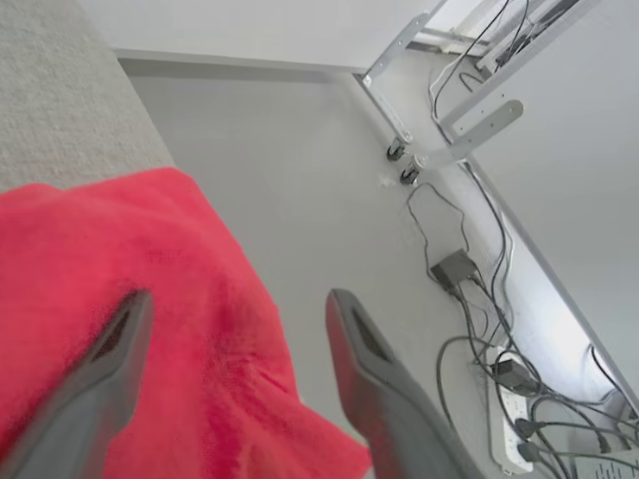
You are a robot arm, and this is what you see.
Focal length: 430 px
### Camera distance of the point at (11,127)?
Around 6.9in.

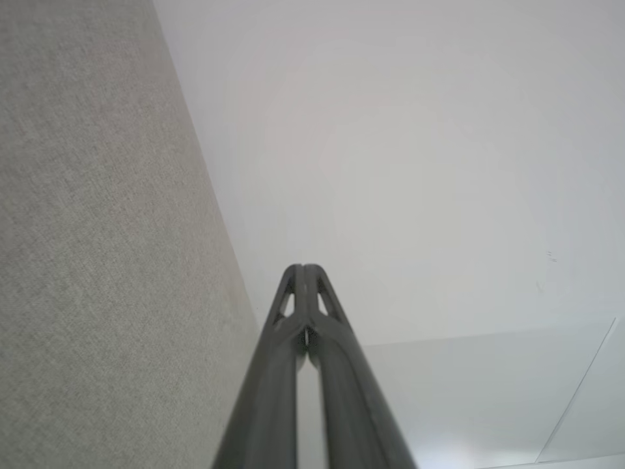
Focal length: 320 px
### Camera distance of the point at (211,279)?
Around 14.1in.

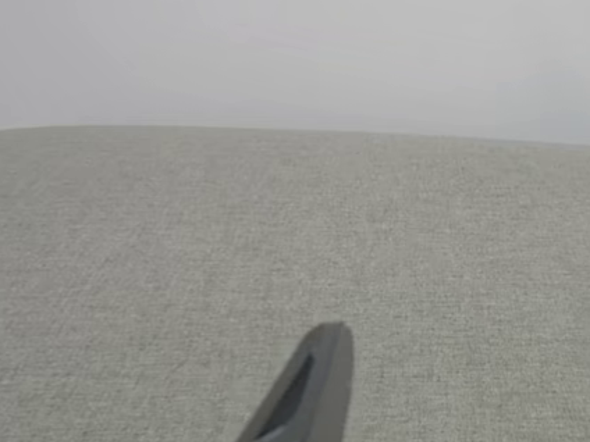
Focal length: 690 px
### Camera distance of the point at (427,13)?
Around 22.8in.

